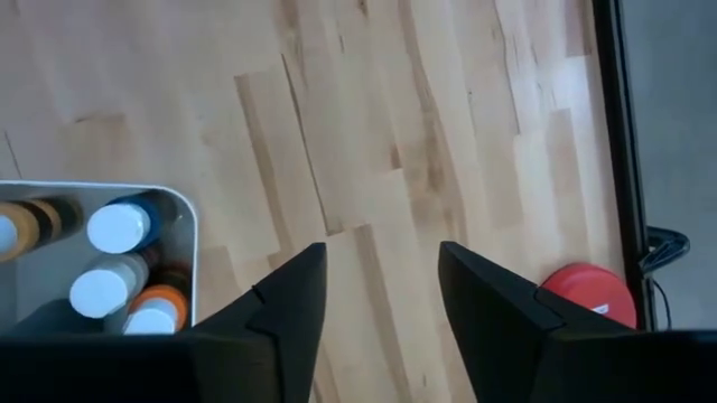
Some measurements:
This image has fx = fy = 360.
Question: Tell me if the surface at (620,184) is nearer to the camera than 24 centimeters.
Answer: Nope

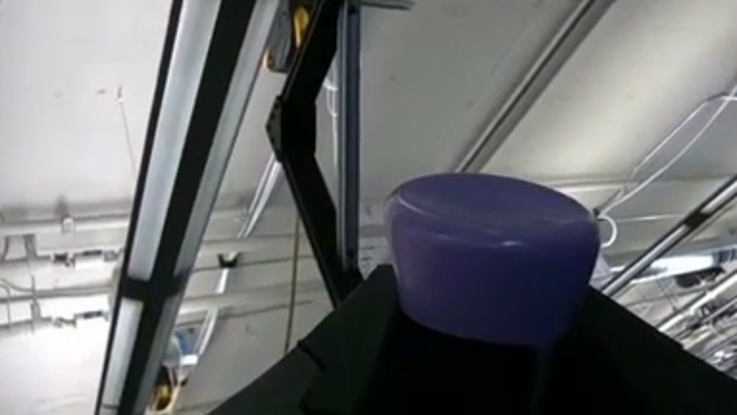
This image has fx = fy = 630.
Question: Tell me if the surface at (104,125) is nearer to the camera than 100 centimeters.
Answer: Nope

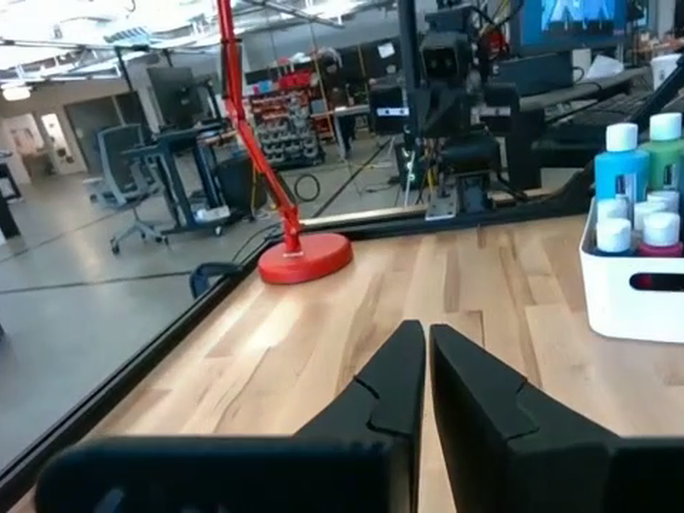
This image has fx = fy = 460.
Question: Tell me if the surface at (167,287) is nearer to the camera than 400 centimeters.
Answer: Yep

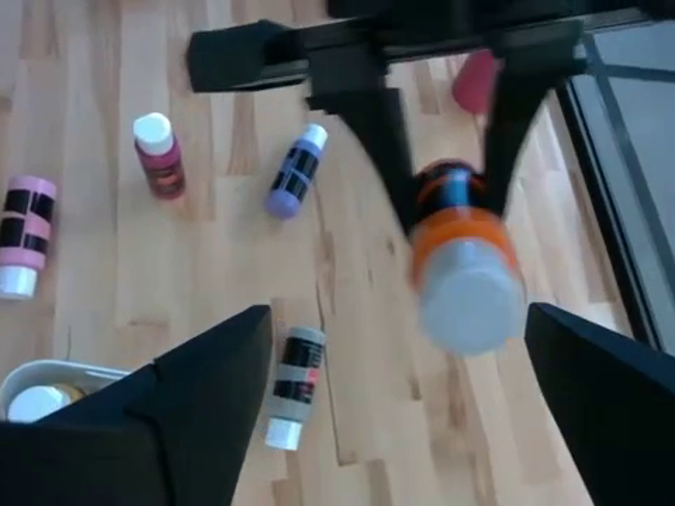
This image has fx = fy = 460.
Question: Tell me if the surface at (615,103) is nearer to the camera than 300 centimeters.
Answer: Yep

